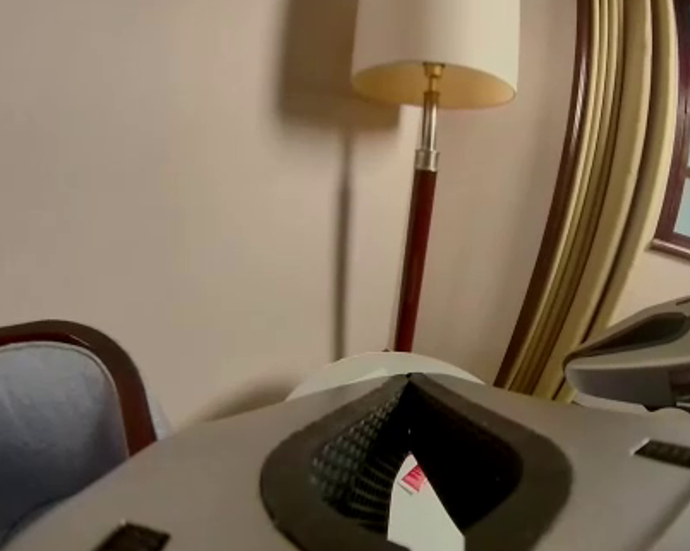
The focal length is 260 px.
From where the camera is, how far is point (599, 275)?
1.836 feet

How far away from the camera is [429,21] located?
1.067 ft

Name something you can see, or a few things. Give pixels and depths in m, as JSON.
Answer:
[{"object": "red scrap", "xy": [411, 481], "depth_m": 0.364}]

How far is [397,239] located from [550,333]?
74.1cm

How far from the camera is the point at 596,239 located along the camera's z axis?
569 mm

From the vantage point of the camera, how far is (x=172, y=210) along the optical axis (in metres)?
0.527

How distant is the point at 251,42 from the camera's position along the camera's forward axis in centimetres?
45.9

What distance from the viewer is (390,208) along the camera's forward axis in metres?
0.997

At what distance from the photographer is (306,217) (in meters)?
0.763

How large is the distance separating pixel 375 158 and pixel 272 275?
0.518m

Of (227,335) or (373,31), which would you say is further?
(227,335)

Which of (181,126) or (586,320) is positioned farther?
(586,320)

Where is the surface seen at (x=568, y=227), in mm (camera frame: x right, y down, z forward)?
(713, -141, 625)

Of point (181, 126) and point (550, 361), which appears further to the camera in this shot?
point (550, 361)

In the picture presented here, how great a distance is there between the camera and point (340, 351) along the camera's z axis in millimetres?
1116

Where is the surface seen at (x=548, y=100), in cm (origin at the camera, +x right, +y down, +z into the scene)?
(62.0, -55.4, 53.8)

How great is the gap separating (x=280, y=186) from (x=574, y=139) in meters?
0.878

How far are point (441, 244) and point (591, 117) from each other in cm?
71.6
